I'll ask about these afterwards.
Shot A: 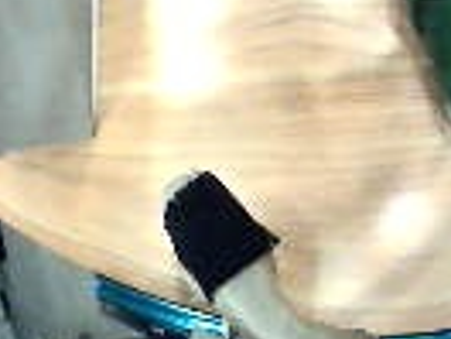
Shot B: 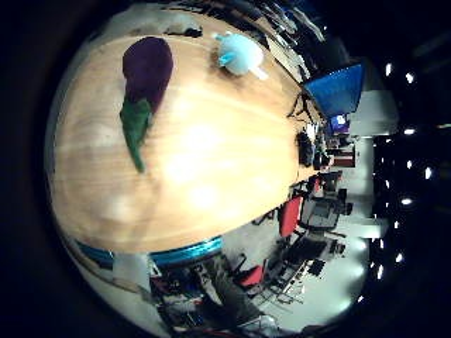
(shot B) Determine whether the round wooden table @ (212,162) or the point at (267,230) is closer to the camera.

That would be the round wooden table @ (212,162).

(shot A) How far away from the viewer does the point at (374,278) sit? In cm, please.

Estimated at 18.4 centimeters.

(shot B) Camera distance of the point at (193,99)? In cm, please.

Close to 18.8 centimeters.

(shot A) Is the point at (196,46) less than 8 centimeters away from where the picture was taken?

no

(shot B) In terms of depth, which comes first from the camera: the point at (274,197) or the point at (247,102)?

The point at (247,102).

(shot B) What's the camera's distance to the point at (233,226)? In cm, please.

Somewhere near 23.3 centimeters.

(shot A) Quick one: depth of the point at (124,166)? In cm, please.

23.2 centimeters, roughly.

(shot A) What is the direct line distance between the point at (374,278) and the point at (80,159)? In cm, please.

My estimate is 29.3 centimeters.

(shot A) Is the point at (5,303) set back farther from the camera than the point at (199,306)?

yes

